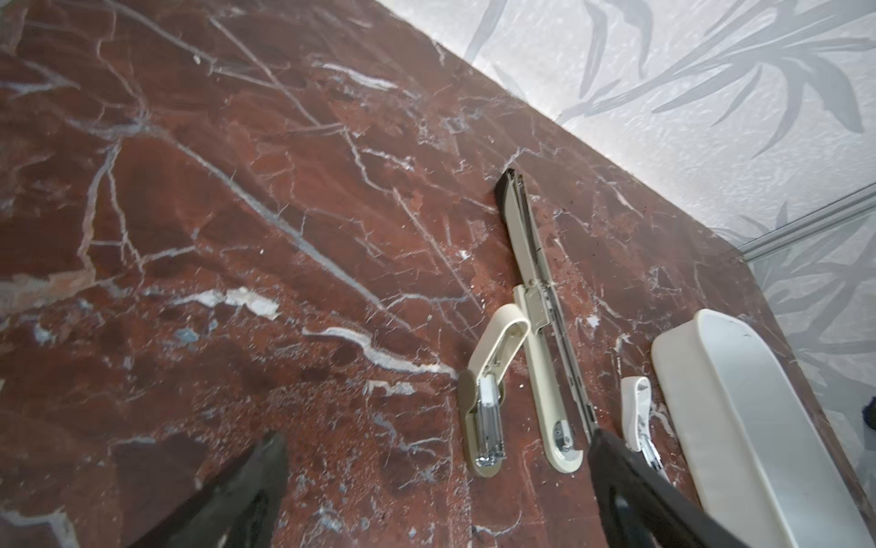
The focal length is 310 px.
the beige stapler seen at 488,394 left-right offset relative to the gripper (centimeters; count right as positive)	+4.0
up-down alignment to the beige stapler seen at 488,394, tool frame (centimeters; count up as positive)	-8.6
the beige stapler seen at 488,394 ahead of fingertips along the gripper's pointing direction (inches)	4.0
